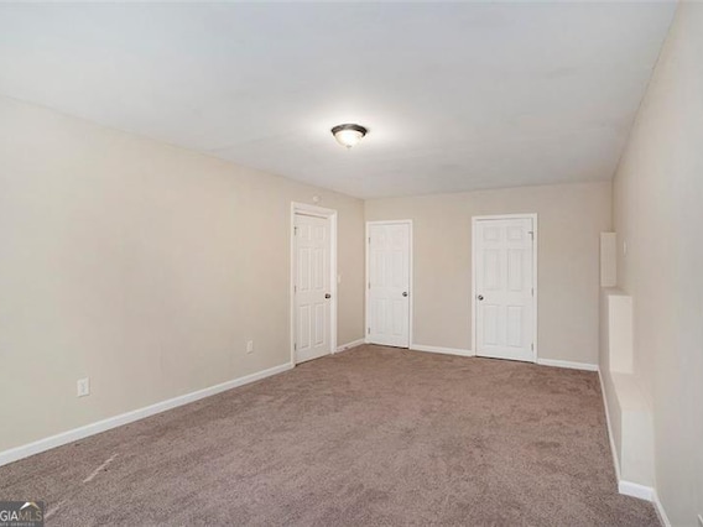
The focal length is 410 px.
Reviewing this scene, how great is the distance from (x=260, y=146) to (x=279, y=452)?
2573mm

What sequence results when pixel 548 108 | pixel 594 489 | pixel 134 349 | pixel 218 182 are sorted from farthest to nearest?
pixel 218 182, pixel 134 349, pixel 548 108, pixel 594 489

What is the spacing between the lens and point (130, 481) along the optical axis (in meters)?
2.54

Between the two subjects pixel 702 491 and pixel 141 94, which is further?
pixel 141 94

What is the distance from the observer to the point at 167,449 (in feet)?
9.75

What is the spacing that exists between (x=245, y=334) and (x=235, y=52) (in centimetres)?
313

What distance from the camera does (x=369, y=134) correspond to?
3.43 m

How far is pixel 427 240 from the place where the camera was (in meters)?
6.26

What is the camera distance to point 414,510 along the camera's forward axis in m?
2.21

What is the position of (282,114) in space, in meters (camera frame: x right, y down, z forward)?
(-0.49, -1.07, 2.99)

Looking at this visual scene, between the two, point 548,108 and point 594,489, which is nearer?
point 594,489

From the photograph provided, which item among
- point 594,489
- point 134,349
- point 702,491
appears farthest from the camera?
point 134,349

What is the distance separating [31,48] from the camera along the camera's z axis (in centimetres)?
217

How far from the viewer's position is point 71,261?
10.1 feet

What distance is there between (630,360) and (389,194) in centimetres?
398

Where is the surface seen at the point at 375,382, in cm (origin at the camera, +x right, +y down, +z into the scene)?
(27, 133, 462)

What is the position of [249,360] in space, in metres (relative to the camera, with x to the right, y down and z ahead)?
(-1.13, 1.08, 4.64)

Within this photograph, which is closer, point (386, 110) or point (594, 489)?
point (594, 489)

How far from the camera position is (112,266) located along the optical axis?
11.0ft

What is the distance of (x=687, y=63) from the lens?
1.63 meters

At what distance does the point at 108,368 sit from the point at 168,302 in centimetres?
71

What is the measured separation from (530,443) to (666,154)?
214 cm

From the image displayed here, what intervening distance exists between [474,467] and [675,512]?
1.08 metres
